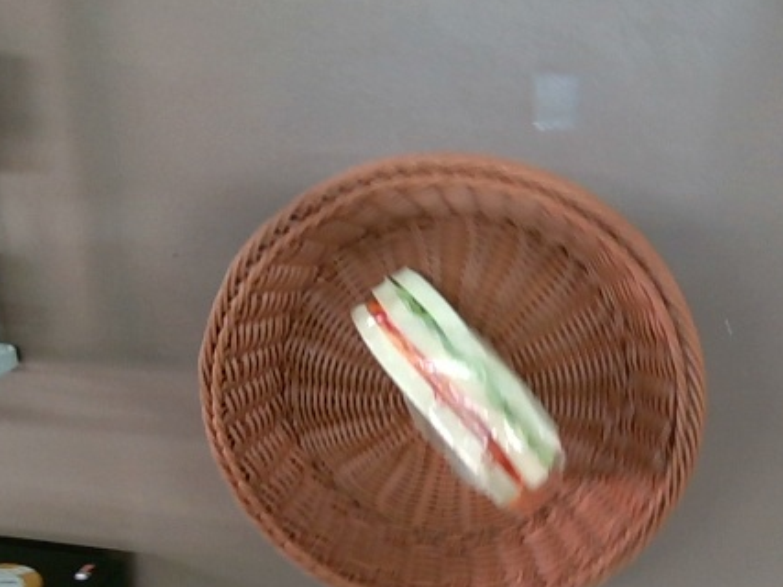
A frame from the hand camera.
Which should you avoid if you want the smaller object, the sandwich or the round reddish-brown basket near column 286, row 507?
the round reddish-brown basket
If someone wrote a minus sign in front of their answer for the length of the round reddish-brown basket near column 286, row 507 minus the length of the sandwich, did they err?
yes
